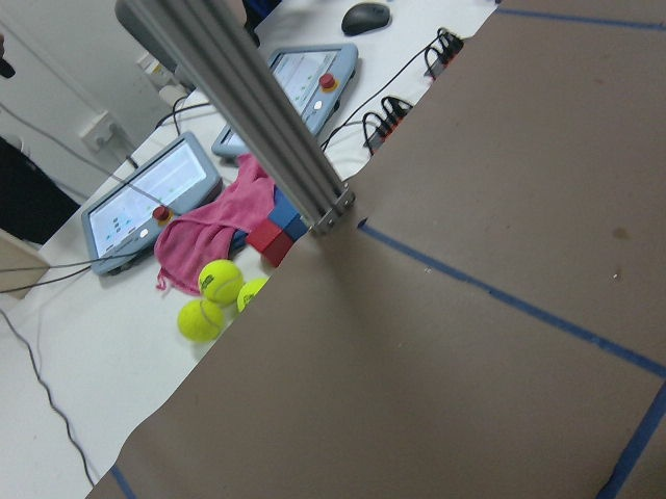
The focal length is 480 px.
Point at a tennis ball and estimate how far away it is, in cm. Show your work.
Location: (221, 278)
Edges: (210, 300), (230, 261)
Span in the image = √((230 - 210)² + (300 - 261)²) = 44 px
True span ≈ 6.6 cm
Distance = focal length · true span / span in the image = 480 · 6.6 / 44 = 72.0 cm
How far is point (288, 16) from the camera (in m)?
1.175
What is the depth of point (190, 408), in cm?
54.7
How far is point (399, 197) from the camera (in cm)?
58.5
